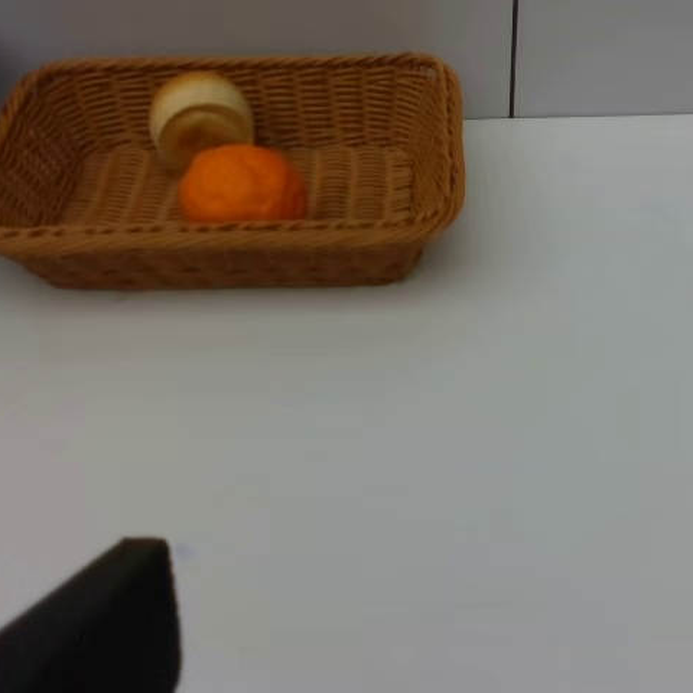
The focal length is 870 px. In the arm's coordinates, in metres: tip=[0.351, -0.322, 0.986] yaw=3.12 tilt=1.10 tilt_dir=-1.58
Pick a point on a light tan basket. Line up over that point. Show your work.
Light tan basket: at (211, 260)
Going straight down, the gripper lands: below the image
Offset right in the image ≈ -0.151 m
Offset up in the image ≈ 0.319 m
Image right, in the arm's axes = (cos(yaw), sin(yaw)) = (cos(3.12), sin(3.12)) = (-1.000, 0.022)
Image up, in the arm's axes = (-sin(yaw), cos(yaw)) = (-0.022, -1.000)
Move = offset right × image right + offset up × image up = -0.151 × (-1.000, 0.022) + 0.319 × (-0.022, -1.000) = (0.144, -0.322) m
Target = tip + move = (0.351, -0.322) + (0.144, -0.322) = (0.495, -0.644) m
Distance to move = √(0.144² + (-0.322)²) = 0.353 m
Already lined up (within 0.02 m)? 0.353 ≥ 0.02, so no
